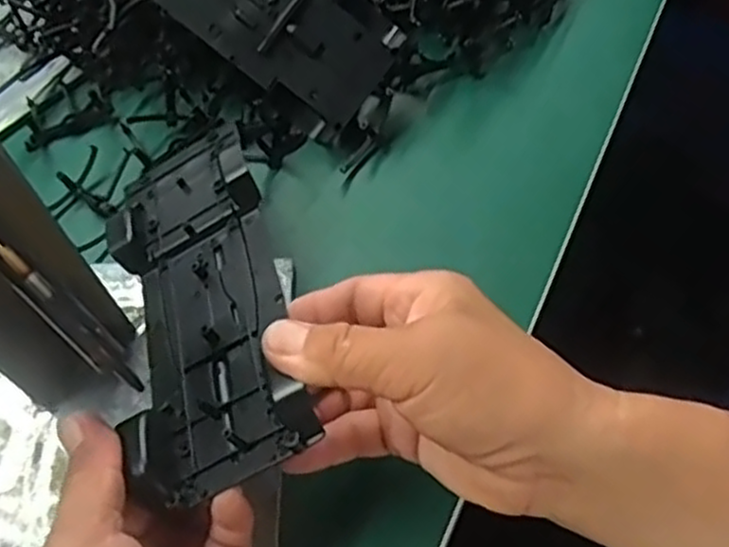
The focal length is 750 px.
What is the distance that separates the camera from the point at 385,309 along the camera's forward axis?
29.2 centimetres

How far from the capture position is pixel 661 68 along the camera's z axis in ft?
3.248

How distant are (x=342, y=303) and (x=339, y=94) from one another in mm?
160

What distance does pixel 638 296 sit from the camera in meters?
1.163

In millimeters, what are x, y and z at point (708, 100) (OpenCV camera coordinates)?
(442, -222, 965)

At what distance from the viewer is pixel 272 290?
0.323 metres

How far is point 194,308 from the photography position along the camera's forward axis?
0.337 metres

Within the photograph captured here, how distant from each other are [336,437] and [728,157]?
0.882 metres

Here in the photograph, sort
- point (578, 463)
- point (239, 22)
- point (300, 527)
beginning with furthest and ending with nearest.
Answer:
point (239, 22), point (300, 527), point (578, 463)

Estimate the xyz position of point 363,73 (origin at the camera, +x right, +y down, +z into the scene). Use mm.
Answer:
(-1, -112, 420)

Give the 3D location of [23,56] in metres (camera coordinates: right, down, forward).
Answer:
(-0.221, -0.141, 0.487)

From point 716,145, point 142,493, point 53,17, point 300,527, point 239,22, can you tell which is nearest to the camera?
point 142,493

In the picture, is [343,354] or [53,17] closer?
[343,354]

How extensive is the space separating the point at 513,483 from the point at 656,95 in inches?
35.02

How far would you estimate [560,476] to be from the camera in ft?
0.807

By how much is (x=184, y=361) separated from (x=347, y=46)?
0.199m

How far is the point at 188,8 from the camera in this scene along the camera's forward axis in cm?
41.2

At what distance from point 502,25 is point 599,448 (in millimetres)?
311

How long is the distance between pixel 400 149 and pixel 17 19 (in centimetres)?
26.6

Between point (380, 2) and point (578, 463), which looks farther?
point (380, 2)

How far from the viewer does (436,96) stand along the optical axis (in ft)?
1.494

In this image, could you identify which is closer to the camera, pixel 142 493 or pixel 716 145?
pixel 142 493

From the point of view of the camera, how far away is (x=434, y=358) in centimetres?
24.2
